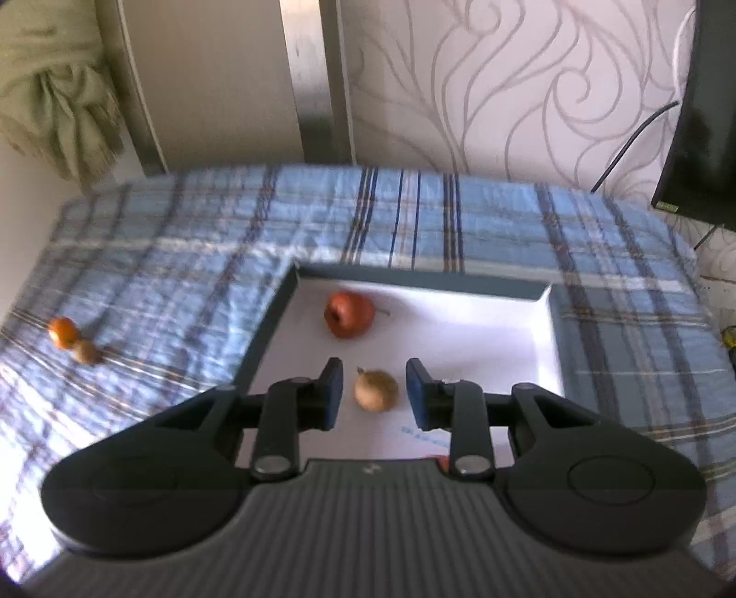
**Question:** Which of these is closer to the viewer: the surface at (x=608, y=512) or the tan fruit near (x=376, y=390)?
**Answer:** surface at (x=608, y=512)

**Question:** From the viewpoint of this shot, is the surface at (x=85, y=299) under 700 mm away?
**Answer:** yes

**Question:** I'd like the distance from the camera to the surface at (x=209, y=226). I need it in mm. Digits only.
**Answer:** 338

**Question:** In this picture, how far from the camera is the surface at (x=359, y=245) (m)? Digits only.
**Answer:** 0.30

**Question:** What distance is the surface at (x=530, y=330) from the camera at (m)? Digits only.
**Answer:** 0.21

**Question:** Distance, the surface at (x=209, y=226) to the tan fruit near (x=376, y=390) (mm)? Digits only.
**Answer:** 268

